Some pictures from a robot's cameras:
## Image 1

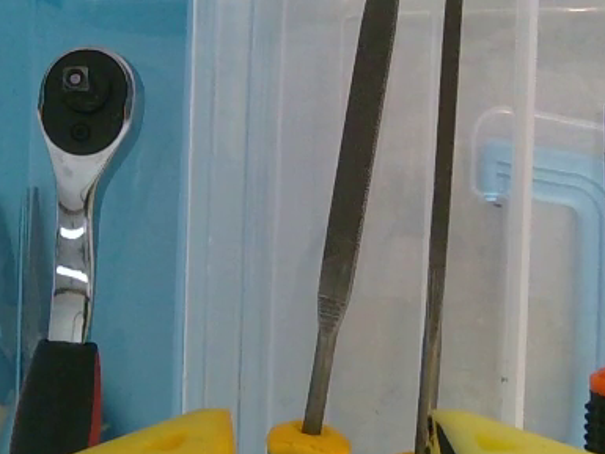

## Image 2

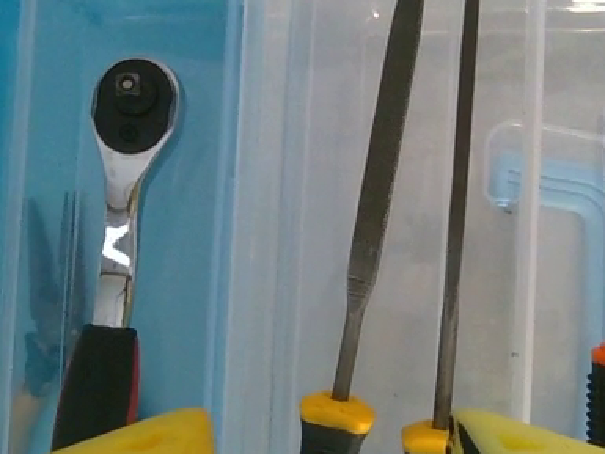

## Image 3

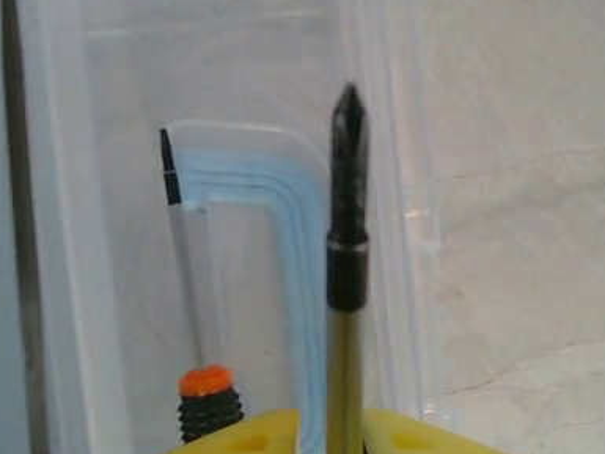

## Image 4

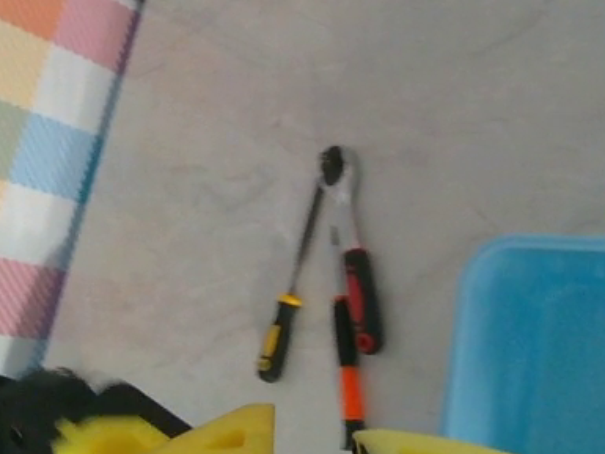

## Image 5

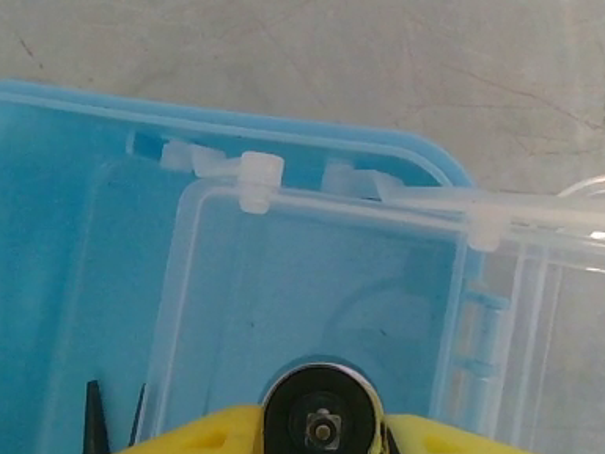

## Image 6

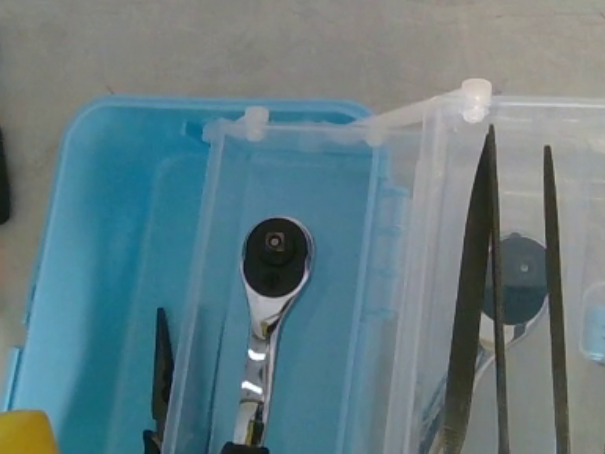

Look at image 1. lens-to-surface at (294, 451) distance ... 12 cm
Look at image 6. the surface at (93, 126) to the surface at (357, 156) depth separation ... 5 cm
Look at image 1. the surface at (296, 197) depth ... 25 cm
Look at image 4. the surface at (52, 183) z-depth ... 76 cm
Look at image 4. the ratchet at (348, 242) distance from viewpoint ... 42 cm
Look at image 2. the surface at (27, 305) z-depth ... 29 cm
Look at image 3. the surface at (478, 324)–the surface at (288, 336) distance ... 8 cm
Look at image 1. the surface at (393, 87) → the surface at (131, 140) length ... 11 cm
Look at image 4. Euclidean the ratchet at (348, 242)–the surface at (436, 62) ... 13 cm
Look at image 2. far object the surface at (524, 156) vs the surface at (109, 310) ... the surface at (524, 156)
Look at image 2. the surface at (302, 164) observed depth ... 26 cm
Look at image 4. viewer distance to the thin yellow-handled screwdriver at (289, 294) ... 44 cm
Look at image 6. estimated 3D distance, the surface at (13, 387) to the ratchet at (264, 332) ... 13 cm
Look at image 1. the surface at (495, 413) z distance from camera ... 23 cm
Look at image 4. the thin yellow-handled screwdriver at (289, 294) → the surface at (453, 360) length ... 19 cm
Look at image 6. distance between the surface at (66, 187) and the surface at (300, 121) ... 12 cm
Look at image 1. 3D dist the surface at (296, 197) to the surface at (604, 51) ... 13 cm
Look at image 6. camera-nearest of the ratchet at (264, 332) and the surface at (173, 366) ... the ratchet at (264, 332)
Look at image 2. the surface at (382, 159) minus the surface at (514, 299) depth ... -10 cm
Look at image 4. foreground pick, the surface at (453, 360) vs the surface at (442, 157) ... the surface at (453, 360)
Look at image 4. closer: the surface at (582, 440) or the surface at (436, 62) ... the surface at (582, 440)
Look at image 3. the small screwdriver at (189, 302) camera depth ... 24 cm
